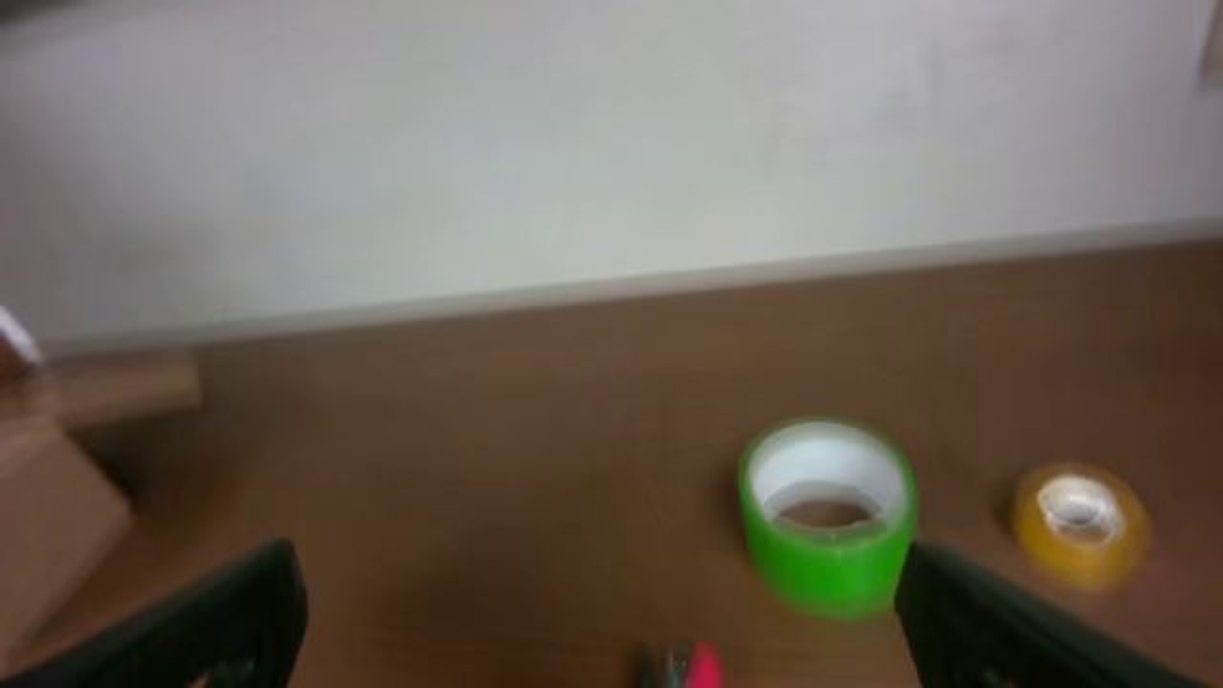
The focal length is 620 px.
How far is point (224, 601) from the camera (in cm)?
7.5
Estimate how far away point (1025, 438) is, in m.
0.38
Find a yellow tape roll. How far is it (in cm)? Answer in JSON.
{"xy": [1080, 524], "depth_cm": 31.6}
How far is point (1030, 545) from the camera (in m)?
0.32
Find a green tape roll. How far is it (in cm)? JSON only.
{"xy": [816, 459], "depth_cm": 37.7}
